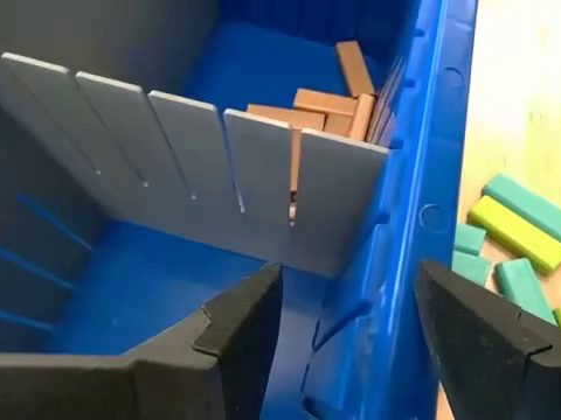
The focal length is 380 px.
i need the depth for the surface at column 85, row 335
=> approx. 26 cm
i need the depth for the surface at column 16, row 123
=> approx. 21 cm
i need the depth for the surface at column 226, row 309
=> approx. 7 cm
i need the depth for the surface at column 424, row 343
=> approx. 10 cm
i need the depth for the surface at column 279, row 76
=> approx. 36 cm
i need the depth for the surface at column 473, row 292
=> approx. 8 cm
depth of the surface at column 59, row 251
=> approx. 25 cm
